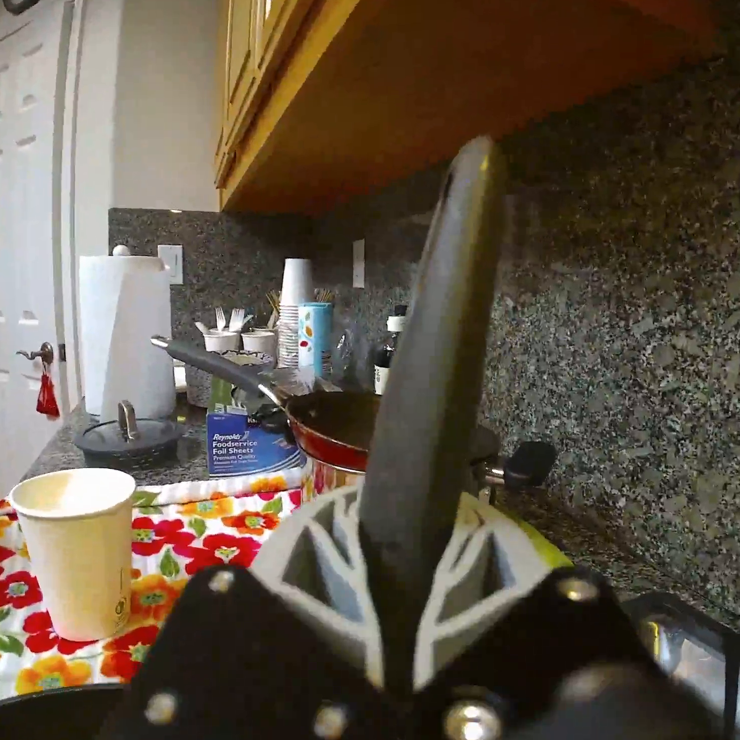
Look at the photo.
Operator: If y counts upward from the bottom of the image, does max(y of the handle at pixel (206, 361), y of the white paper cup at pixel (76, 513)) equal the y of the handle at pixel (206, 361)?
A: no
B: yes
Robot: B
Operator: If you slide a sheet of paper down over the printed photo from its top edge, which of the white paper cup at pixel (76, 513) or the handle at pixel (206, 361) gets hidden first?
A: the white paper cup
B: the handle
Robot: B
